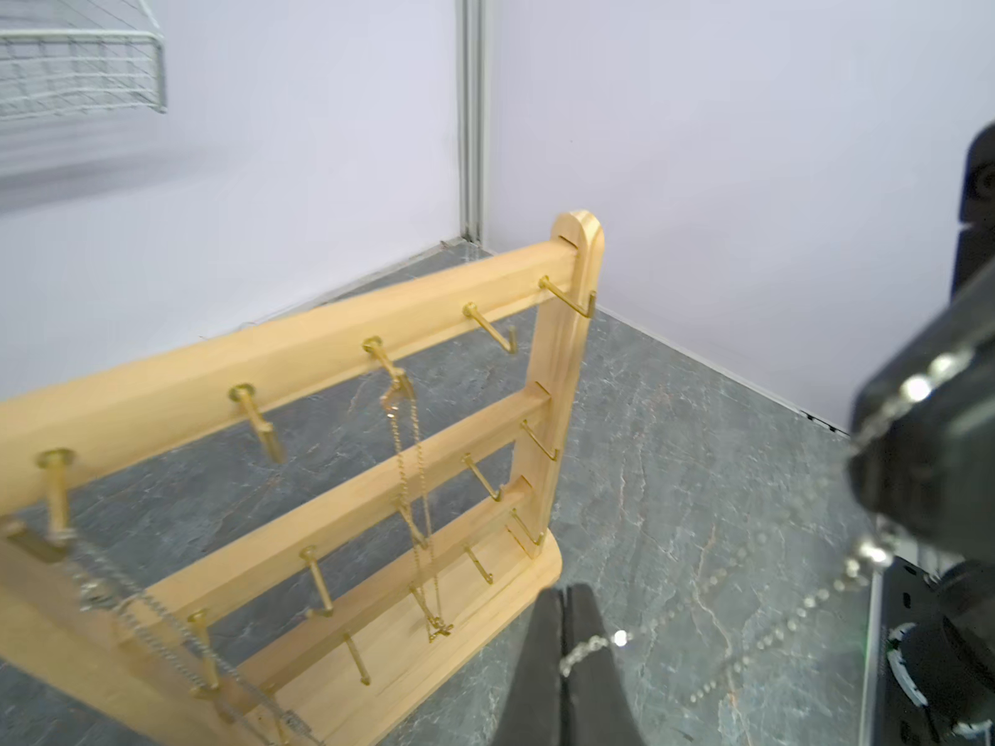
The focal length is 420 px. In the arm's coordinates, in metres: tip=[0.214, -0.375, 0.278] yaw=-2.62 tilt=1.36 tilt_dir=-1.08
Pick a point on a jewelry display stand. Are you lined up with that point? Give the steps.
Jewelry display stand: at (339, 338)
Going straight down, the gripper lands: below the picture
Gap right in the picture: about -0.076 m
Gap up in the picture: about 0.080 m
Picture right, in the arm's axes = (cos(yaw), sin(yaw)) = (cos(-2.62), sin(-2.62)) = (-0.867, -0.498)
Picture up, in the arm's axes = (-sin(yaw), cos(yaw)) = (0.498, -0.867)
Move = gap right * picture right + gap up * picture up = -0.076 * (-0.867, -0.498) + 0.080 * (0.498, -0.867) = (0.106, -0.032) m
Target = tip + move = (0.214, -0.375) + (0.106, -0.032) = (0.320, -0.407) m
Distance to move = sqrt(0.106^2 + (-0.032)^2) = 0.111 m
Lined up (within 0.02 m)? 0.111 >= 0.02, so no
